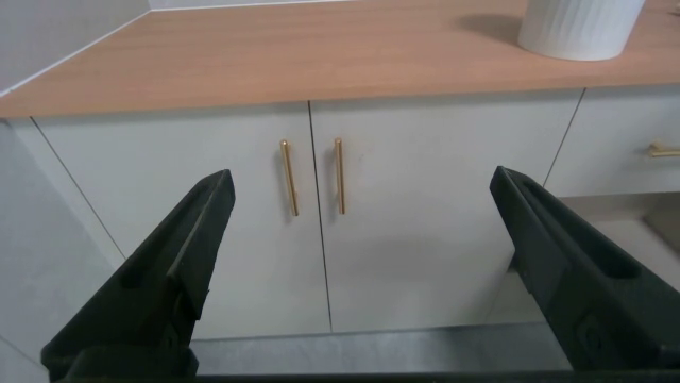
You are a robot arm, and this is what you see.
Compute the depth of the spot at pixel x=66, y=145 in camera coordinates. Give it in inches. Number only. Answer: 18.7
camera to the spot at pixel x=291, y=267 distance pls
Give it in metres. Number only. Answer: 0.670
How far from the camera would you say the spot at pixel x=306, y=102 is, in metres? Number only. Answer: 0.448
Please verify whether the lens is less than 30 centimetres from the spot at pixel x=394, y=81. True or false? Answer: false
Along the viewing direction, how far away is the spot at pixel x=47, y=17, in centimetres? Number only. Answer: 55.4
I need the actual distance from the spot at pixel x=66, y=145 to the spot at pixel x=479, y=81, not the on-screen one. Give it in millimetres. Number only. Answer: 547
